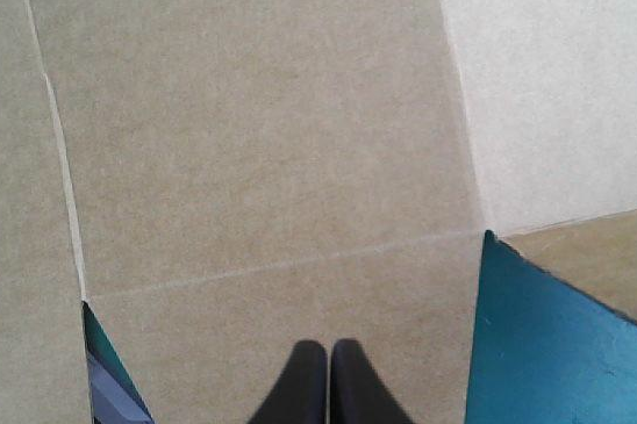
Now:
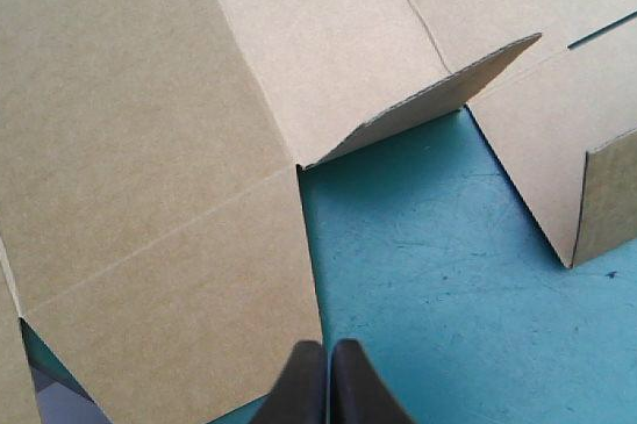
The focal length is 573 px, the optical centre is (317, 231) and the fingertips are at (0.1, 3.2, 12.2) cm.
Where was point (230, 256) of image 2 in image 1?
[354, 322]
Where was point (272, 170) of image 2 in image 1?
[446, 227]
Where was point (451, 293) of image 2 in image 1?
out of view
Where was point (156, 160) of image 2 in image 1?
[278, 156]
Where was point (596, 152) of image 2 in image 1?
out of view
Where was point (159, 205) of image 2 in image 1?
[271, 219]
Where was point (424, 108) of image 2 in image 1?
out of view
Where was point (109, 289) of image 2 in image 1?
[191, 307]
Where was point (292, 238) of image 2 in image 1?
[449, 331]
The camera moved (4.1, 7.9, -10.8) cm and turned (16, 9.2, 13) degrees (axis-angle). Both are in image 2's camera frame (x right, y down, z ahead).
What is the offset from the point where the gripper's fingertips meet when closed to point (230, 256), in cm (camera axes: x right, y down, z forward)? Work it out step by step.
Same point in image 1: (354, 322)
Lens distortion: small
Without the rotation = (354, 322) rotated by (-16, -9.2, -13) degrees = (302, 496)
Disparity in y = 496 − 256 = 240 px
Pixels from centre = 496 − 231 = 265 px
Depth = (focal length × move down − pixels from centre × move ahead) / disparity = (573 × 7.9 − 265 × (-10.8)) / 240 = (4526.7 − (-2862)) / 240 = 7388.7 / 240 = 30.8 cm
Right of the camera = (x − centre x) × depth / focal length = (230 − 317) × 30.8 / 573 = -4.7 cm
Down from the camera = (y − centre y) × depth / focal length = (256 − 231) × 30.8 / 573 = 1.3 cm
Offset = (right, down, depth) − fingertips = (-4.7, 1.3, 30.8) − (0.1, 3.2, 12.2) = (-4.8, -1.9, 18.6) cm
Between the fingers? no
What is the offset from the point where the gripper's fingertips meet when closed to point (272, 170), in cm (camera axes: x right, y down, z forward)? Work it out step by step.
Same point in image 1: (446, 227)
Lens distortion: small
Without the rotation = (446, 227) rotated by (-16, -9.2, -13) degrees = (369, 369)
Disparity in y = 369 − 170 = 199 px
Pixels from centre = 369 − 231 = 138 px
Depth = (focal length × move down − pixels from centre × move ahead) / disparity = (573 × 7.9 − 138 × (-10.8)) / 199 = (4526.7 − (-1490.4)) / 199 = 6017.1 / 199 = 30.2 cm
Right of the camera = (x − centre x) × depth / focal length = (272 − 317) × 30.2 / 573 = -2.4 cm
Down from the camera = (y − centre y) × depth / focal length = (170 − 231) × 30.2 / 573 = -3.2 cm
Offset = (right, down, depth) − fingertips = (-2.4, -3.2, 30.2) − (0.1, 3.2, 12.2) = (-2.5, -6.4, 18.0) cm
Between the fingers? no
